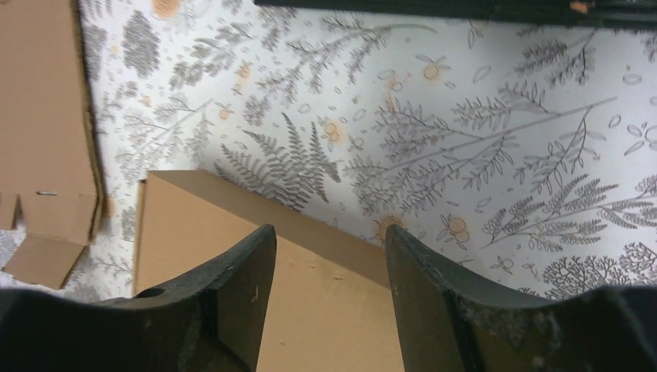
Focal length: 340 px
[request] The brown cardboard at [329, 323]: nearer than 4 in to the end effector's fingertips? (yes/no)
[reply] yes
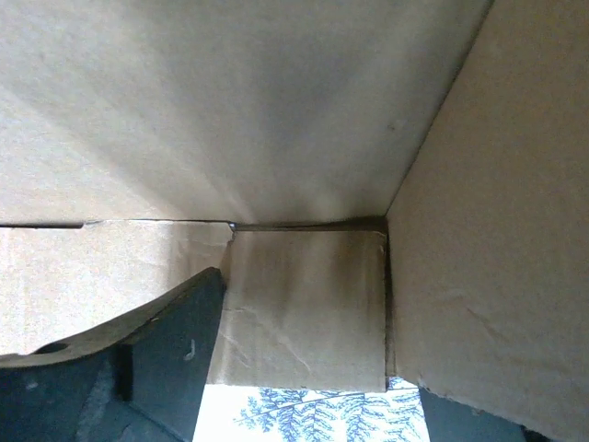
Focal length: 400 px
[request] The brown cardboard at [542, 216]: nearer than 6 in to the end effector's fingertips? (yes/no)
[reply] yes
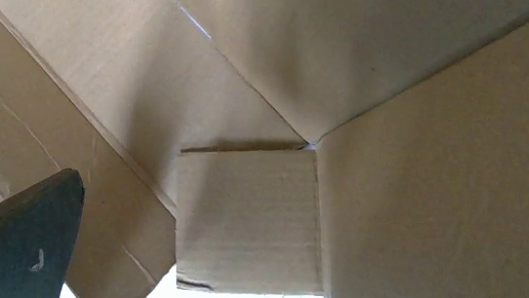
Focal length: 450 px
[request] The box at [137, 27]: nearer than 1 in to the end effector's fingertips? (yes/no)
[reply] no
